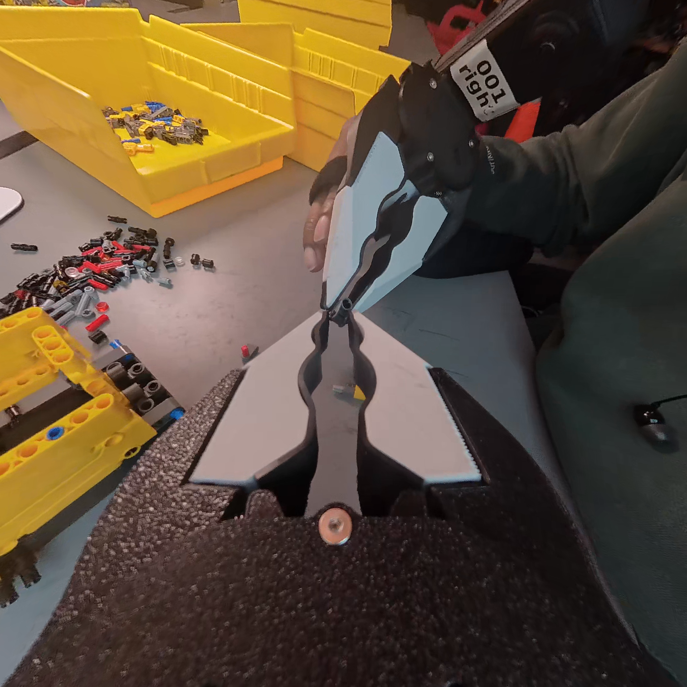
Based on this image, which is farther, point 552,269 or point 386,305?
point 552,269

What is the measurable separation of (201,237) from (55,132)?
7.61 inches

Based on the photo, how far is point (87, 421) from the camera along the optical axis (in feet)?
0.353

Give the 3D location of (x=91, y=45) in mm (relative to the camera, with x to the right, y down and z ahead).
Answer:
(-324, -383, 371)

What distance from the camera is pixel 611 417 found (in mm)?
174

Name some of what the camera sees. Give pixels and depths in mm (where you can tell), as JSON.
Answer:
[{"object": "grey table", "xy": [208, 320], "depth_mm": 232}, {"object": "small black plastic connector pin", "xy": [342, 311]}]

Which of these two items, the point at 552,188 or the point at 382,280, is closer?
the point at 382,280

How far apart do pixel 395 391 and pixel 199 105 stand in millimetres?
530

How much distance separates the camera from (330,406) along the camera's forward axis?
0.202 m

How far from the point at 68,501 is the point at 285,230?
0.276m

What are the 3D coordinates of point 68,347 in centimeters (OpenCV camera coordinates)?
(-10.9, 0.1, 11.5)

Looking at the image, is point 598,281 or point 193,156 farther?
point 193,156

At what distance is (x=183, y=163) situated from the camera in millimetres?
269

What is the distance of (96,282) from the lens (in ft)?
0.765

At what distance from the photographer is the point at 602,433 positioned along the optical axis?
17.5cm

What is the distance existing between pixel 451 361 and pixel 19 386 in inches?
10.54

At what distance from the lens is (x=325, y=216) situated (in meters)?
0.172

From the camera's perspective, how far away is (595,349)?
0.636 feet
